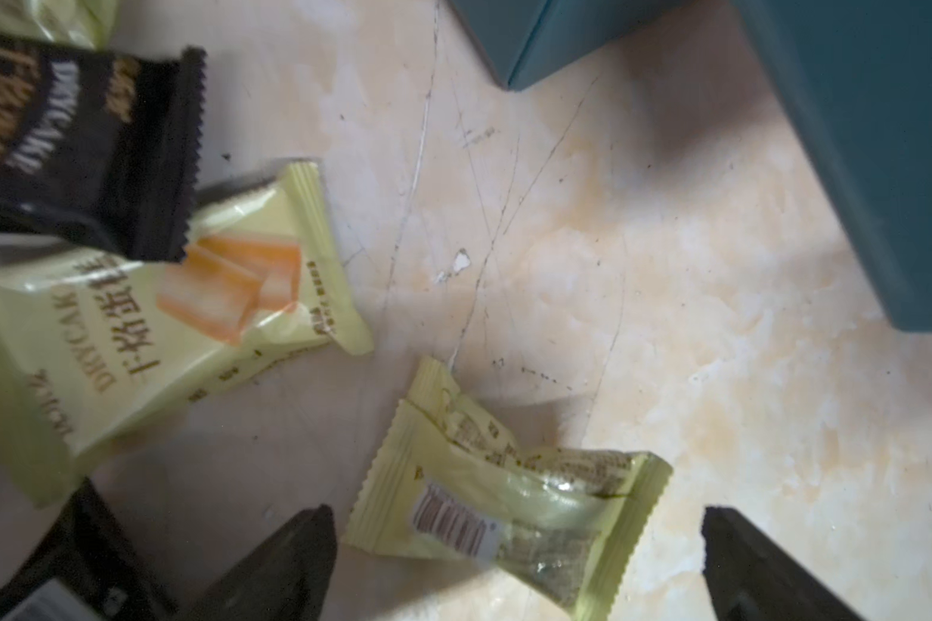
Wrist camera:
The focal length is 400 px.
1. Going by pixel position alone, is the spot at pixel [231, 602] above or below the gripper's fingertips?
below
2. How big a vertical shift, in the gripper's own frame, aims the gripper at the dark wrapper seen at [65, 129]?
up 8.0 centimetres
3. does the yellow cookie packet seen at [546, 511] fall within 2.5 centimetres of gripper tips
yes
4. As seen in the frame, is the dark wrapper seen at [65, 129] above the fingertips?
yes
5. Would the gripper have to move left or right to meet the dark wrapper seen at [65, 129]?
left
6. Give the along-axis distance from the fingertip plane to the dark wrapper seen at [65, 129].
around 3.1 centimetres
